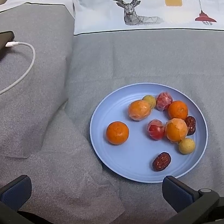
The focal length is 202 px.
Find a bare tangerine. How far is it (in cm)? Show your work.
Position in the image: (117, 132)
Endpoints: (105, 133), (129, 133)
Span in the image = 129 - 105 = 24 px
True span ~ 3.7 cm
Depth = focal length * true span / span in the image = 202 * 3.7 / 24 = 31.1 cm
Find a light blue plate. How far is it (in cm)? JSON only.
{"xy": [131, 164], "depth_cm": 31.0}
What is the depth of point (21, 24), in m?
0.35
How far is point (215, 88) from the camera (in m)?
0.37
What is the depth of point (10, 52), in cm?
29.3
